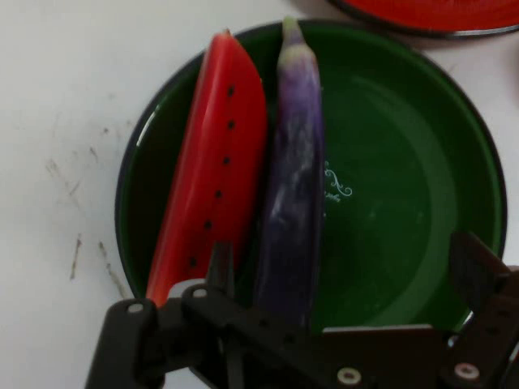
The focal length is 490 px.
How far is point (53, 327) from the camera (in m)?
0.317
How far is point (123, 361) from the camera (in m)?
0.106
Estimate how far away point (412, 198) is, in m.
0.296
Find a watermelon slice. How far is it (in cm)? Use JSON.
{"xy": [215, 174], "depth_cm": 25.0}
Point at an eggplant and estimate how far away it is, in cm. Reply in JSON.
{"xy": [293, 179], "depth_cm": 25.9}
